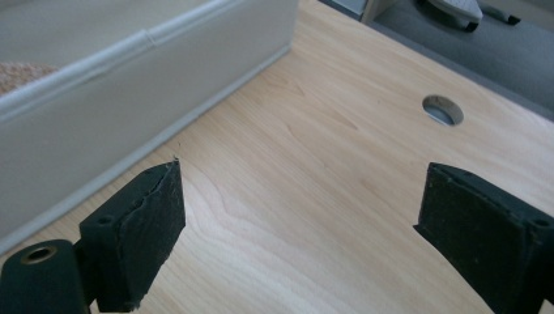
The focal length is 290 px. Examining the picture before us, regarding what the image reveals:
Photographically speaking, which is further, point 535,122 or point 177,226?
point 535,122

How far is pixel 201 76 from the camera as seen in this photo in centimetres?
26.0

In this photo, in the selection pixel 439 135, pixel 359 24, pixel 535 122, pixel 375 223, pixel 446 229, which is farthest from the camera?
pixel 359 24

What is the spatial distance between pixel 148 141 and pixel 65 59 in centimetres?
10.6

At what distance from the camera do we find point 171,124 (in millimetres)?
269

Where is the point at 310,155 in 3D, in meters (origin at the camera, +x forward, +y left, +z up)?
(0.281, -0.033, 0.002)

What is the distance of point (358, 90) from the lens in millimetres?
341

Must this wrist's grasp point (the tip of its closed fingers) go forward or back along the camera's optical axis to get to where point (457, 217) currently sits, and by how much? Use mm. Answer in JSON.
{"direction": "back", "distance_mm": 37}

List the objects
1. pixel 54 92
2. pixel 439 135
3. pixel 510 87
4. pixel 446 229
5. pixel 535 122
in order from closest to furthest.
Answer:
1. pixel 446 229
2. pixel 54 92
3. pixel 439 135
4. pixel 535 122
5. pixel 510 87

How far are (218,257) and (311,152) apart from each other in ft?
0.429

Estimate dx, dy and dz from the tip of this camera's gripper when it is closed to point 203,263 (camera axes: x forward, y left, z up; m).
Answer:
(0.101, 0.064, -0.074)

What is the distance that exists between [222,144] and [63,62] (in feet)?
0.528

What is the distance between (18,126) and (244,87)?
20.5 centimetres

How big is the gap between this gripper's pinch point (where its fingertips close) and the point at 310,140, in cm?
18.2

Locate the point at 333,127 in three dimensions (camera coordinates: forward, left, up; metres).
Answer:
(0.304, -0.061, 0.031)

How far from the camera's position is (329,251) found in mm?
230

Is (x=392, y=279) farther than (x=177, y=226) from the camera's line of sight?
Yes

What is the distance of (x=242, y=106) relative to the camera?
306 mm

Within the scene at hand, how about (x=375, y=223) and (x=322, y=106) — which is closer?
(x=375, y=223)

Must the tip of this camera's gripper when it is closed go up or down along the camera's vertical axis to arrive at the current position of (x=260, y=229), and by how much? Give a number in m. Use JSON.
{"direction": "down", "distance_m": 0.053}

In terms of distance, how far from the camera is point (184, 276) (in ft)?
0.678

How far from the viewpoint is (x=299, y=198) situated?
25.3 centimetres

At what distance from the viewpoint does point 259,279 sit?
0.212 metres

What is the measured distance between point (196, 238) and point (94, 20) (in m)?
0.216

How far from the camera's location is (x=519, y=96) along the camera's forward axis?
137.3 cm

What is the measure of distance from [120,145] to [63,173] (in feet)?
0.145

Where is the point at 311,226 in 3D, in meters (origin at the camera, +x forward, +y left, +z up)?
(0.240, -0.030, -0.059)
